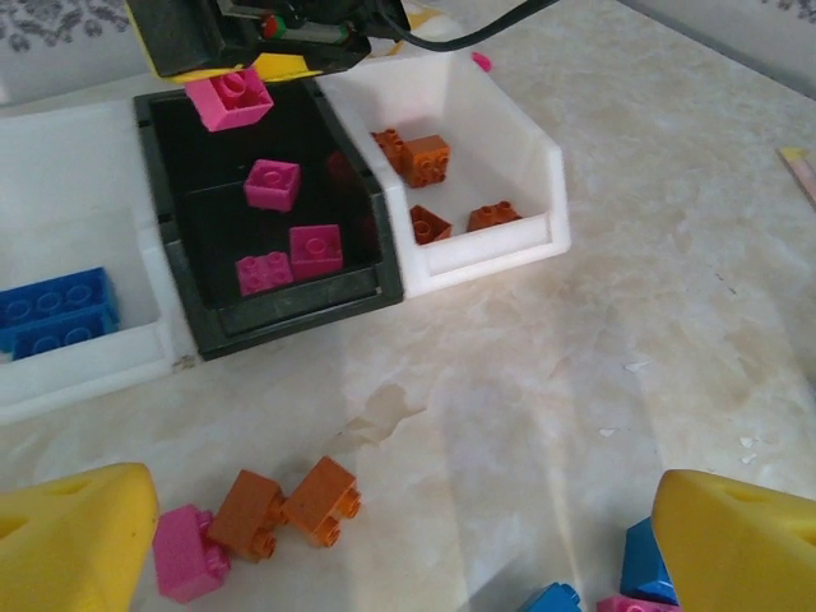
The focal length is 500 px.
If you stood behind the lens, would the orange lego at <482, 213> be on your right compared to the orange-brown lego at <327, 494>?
yes
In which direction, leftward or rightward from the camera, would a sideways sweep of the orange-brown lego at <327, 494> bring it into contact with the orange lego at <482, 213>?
rightward
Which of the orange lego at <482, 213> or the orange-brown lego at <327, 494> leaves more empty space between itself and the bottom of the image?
the orange lego
